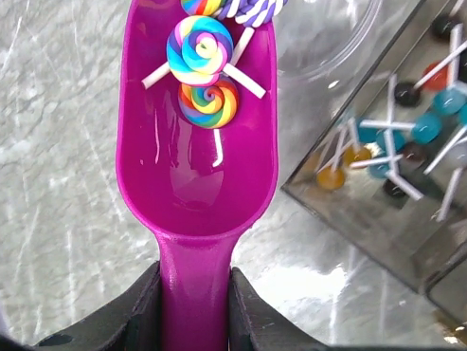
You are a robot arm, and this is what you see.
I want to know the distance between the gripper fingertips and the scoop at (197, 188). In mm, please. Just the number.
34
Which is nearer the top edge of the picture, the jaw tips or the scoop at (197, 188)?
the scoop at (197, 188)
